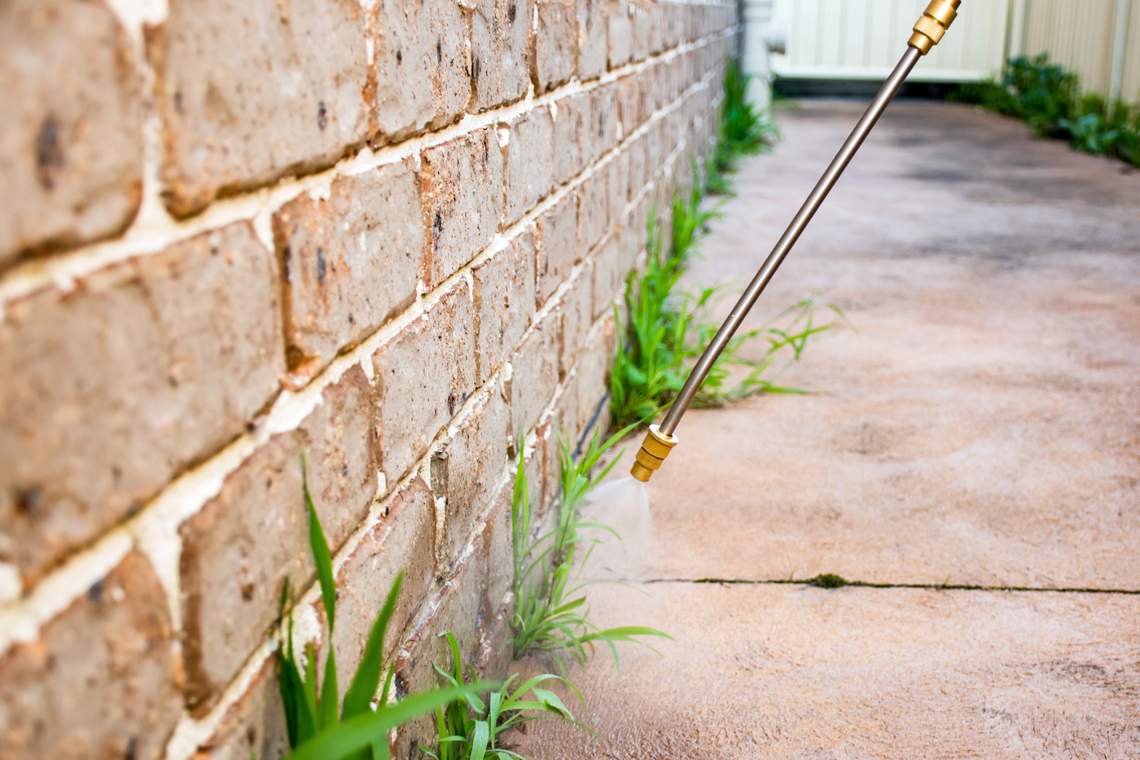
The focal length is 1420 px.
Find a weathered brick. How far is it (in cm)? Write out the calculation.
Position in the image: (270, 532)
Edge pixels: (188, 703), (366, 379)
Size in pixels = √((366 - 188)² + (703 - 379)²) = 370 px
Real size ≈ 16.7 cm
Distance = focal length · real size / size in pixels = 1420 · 16.7 / 370 = 64.1 cm
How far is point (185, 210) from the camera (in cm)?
57.4
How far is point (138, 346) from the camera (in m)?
0.544
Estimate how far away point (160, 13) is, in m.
0.546
